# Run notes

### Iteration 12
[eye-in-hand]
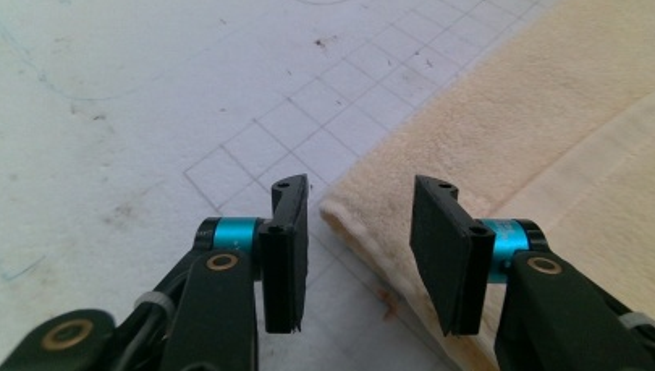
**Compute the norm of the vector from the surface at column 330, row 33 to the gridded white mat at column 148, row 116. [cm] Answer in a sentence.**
The 3D distance between the surface at column 330, row 33 and the gridded white mat at column 148, row 116 comes to 10.4 cm.


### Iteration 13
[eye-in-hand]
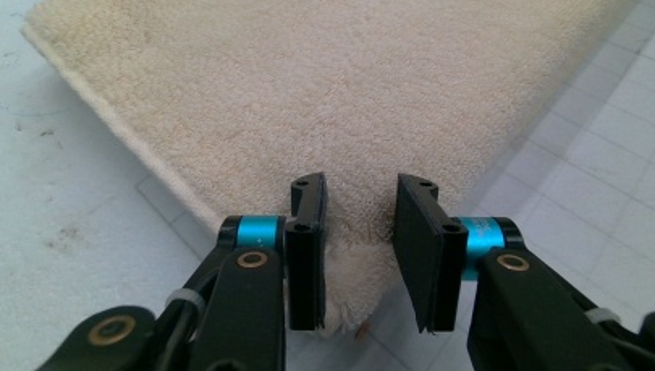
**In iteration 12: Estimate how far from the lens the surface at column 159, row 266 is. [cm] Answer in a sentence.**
The distance from the camera to the surface at column 159, row 266 comes out to 12.7 cm.

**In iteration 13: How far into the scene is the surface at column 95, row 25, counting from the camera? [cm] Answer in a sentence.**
The surface at column 95, row 25 has a depth from the camera of 14.6 cm.

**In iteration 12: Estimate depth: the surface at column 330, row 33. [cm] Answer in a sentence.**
The surface at column 330, row 33 has a depth from the camera of 19.2 cm.

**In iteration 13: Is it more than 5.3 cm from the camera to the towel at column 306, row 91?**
Yes.

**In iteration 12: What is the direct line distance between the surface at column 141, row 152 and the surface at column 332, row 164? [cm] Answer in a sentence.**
From the surface at column 141, row 152 to the surface at column 332, row 164 it is 8.3 cm.

